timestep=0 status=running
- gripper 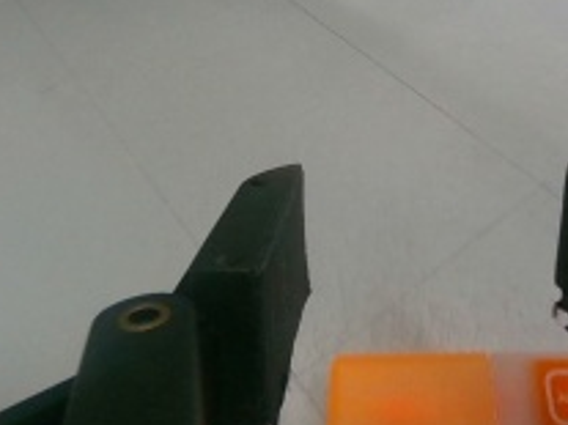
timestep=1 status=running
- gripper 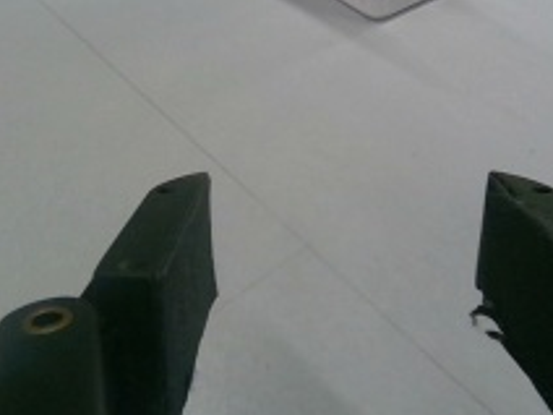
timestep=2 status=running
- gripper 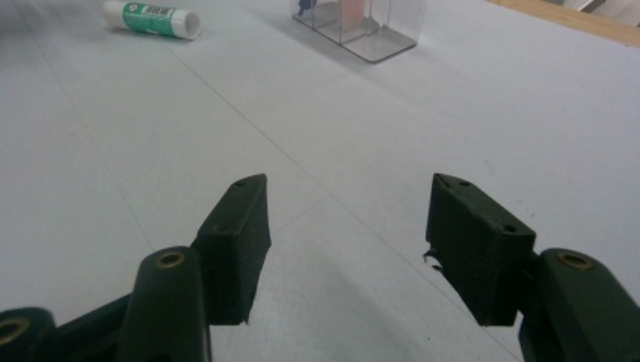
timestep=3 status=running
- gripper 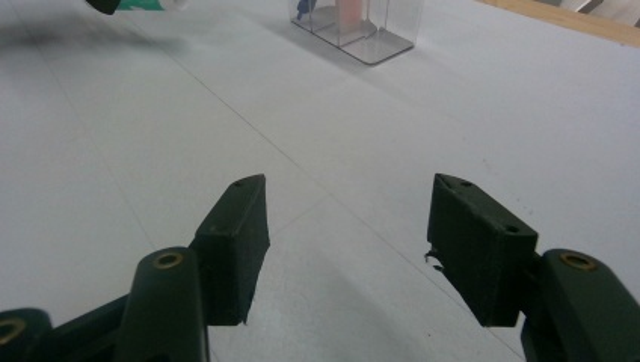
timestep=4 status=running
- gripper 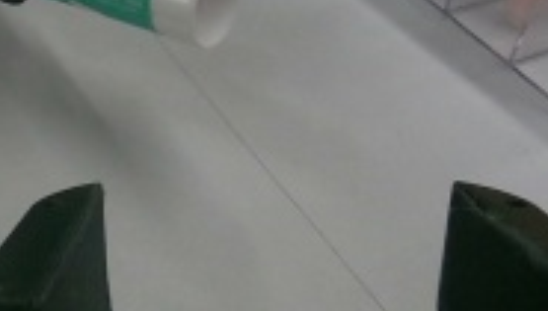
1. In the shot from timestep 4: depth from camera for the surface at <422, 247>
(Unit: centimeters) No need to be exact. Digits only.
21
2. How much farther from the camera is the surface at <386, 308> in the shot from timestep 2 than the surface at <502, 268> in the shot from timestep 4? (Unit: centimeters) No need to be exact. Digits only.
6
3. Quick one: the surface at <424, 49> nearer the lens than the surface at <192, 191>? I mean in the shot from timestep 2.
No.
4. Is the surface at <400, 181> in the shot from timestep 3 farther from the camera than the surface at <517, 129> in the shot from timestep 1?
No.
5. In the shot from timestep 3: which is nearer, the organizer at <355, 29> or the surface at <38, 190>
surface at <38, 190>
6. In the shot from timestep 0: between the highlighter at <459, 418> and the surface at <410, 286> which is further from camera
surface at <410, 286>
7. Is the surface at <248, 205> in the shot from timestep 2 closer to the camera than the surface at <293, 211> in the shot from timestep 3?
Yes.
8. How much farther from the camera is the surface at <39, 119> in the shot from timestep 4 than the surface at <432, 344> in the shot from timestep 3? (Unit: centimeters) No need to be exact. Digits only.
11
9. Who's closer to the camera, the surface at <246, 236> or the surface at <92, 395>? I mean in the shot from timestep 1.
surface at <92, 395>
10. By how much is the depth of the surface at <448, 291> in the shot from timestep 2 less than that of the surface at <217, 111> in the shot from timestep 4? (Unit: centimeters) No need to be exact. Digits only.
10
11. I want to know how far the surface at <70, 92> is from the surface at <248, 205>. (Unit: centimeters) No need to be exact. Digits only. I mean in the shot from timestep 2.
27
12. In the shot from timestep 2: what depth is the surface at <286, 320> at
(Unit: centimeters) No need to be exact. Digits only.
14
